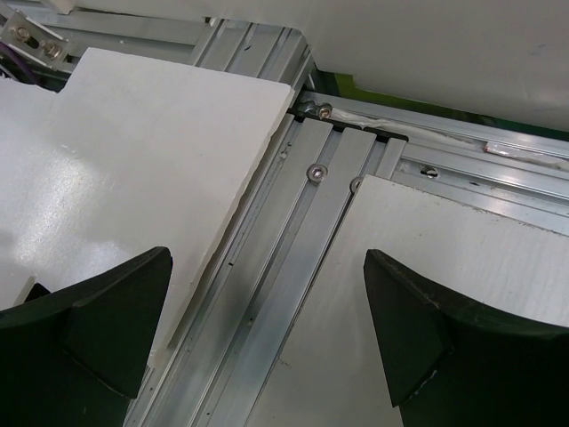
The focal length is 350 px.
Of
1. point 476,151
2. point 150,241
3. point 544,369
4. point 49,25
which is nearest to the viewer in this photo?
point 544,369

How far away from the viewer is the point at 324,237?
8.12 inches

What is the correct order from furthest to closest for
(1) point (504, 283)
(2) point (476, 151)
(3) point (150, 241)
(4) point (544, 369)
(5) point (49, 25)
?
1. (5) point (49, 25)
2. (3) point (150, 241)
3. (2) point (476, 151)
4. (1) point (504, 283)
5. (4) point (544, 369)

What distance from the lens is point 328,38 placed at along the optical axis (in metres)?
0.23

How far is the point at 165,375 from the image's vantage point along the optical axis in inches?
8.33

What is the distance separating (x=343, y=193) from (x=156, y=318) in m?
0.13

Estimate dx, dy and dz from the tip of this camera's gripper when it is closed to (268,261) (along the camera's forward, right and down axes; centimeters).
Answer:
(6.5, -0.1, 1.0)

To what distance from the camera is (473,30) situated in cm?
17.5

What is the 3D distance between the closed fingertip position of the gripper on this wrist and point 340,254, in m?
0.05

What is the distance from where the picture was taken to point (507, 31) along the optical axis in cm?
16.7

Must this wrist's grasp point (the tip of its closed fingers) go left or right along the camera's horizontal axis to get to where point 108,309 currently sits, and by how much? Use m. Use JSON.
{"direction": "left", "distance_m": 0.043}

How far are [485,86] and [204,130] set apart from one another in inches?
7.00

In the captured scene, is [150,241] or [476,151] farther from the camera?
[150,241]

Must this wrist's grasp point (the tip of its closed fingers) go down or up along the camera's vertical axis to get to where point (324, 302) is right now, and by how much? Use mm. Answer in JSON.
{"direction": "down", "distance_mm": 26}

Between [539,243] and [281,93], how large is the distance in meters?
0.16

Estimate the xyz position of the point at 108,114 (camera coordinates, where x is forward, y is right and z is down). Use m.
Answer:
(0.279, -0.137, -0.083)

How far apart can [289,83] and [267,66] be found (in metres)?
0.02

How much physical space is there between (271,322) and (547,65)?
0.20 metres

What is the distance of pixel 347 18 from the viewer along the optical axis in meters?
0.21

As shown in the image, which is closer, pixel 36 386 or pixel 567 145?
pixel 36 386

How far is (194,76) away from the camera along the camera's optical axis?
0.840 ft

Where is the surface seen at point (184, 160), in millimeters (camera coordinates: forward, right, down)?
(235, -63, -38)

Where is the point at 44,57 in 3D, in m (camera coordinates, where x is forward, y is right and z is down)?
(0.338, -0.228, -0.156)

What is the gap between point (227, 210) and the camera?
0.21m

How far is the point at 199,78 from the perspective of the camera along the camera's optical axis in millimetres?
253

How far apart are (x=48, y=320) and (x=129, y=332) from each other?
1.58 inches

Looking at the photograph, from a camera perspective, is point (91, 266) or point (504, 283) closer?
point (504, 283)
